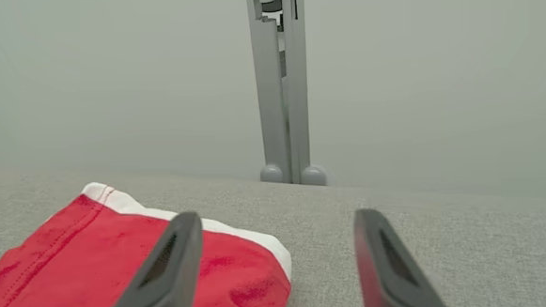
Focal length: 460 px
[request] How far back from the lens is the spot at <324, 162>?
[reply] ~74.1 cm
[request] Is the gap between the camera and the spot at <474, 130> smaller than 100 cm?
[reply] Yep
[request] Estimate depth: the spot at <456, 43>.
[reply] ~61.2 cm
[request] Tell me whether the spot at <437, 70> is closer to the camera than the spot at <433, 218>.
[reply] Nope
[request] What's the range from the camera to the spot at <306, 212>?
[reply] ~39.4 cm
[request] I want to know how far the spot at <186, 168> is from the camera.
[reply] ~82.1 cm
